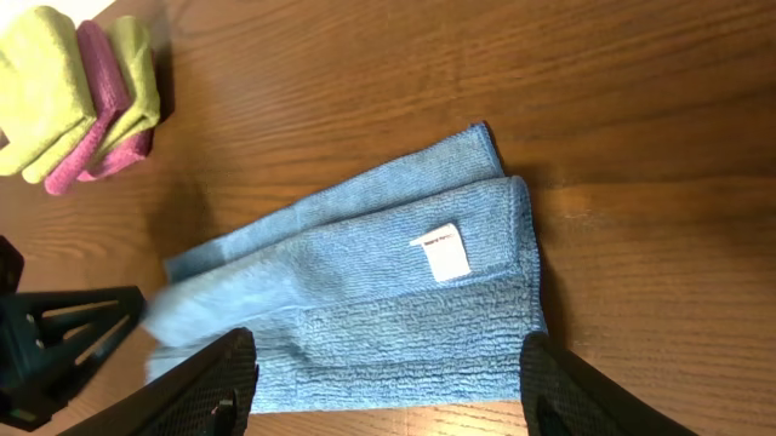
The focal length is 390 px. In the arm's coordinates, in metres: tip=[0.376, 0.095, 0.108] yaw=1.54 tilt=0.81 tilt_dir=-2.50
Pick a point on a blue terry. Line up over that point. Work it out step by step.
Blue terry: pixel (456, 162)
Where the gripper would land: (506, 326)
Offset right in the image ≈ -0.028 m
Offset up in the image ≈ 0.085 m
Image right, in the arm's axes = (cos(yaw), sin(yaw)) = (cos(1.54), sin(1.54)) = (0.031, 1.000)
Image up, in the arm's axes = (-sin(yaw), cos(yaw)) = (-1.000, 0.031)
Move = offset right × image right + offset up × image up = -0.028 × (0.031, 1.000) + 0.085 × (-1.000, 0.031) = (-0.086, -0.025) m
Target = tip + move = (0.376, 0.095) + (-0.086, -0.025) = (0.290, 0.070) m
Distance to move = √((-0.086)² + (-0.025)²) = 0.090 m
Lined up already (within 0.02 m)? 0.090 ≥ 0.02, so no
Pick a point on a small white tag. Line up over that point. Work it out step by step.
Small white tag: pixel (440, 242)
Where the gripper would land: (506, 326)
Offset right in the image ≈ -0.031 m
Offset up in the image ≈ 0.039 m
Image right, in the arm's axes = (cos(yaw), sin(yaw)) = (cos(1.54), sin(1.54)) = (0.031, 1.000)
Image up, in the arm's axes = (-sin(yaw), cos(yaw)) = (-1.000, 0.031)
Move = offset right × image right + offset up × image up = -0.031 × (0.031, 1.000) + 0.039 × (-1.000, 0.031) = (-0.040, -0.030) m
Target = tip + move = (0.376, 0.095) + (-0.040, -0.030) = (0.336, 0.065) m
Distance to move = √((-0.040)² + (-0.030)²) = 0.050 m
Lined up already (within 0.02 m)? 0.050 ≥ 0.02, so no
